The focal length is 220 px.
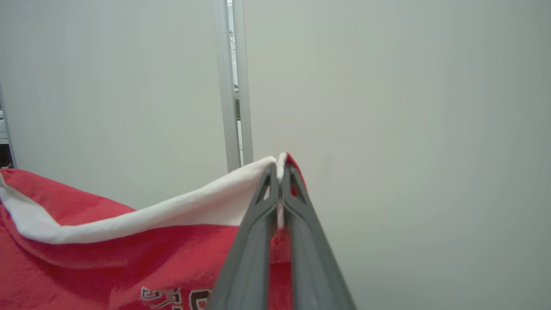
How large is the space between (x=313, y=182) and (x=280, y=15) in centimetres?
44.9

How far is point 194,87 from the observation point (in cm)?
64.8

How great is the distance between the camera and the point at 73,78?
2.389 ft

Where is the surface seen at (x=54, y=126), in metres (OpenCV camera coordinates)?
(-0.828, -0.108, 0.788)

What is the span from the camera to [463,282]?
598 mm

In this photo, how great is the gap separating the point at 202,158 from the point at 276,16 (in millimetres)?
451

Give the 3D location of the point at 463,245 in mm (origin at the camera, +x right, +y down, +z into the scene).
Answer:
(498, 240, 578)

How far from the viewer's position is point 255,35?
22.89 inches

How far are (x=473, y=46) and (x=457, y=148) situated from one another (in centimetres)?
23.6

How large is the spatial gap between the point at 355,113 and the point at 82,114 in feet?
2.963

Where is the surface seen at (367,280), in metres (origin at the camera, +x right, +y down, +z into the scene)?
(0.271, 0.369, 0.653)

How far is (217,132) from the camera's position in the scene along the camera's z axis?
662mm

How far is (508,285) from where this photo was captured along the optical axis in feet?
1.883

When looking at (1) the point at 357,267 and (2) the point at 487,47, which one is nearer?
(2) the point at 487,47

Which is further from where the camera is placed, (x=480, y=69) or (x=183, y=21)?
(x=183, y=21)

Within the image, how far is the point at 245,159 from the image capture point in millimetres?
654

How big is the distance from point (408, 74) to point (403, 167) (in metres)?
0.230

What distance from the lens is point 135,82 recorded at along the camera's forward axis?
683 millimetres

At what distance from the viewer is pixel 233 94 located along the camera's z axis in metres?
0.632

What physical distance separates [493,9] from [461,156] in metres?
0.335

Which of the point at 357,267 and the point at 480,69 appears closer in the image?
the point at 480,69
